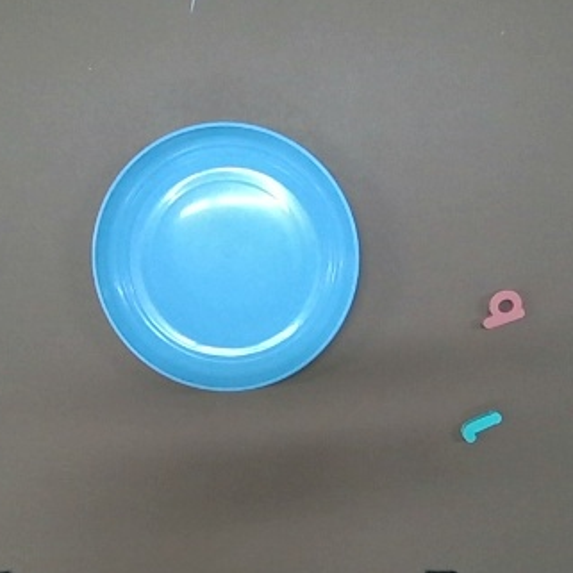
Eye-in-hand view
**Question:** Grasp planning: width of the blue plate? (Unit: centimeters) Round it.
**Answer:** 20cm.

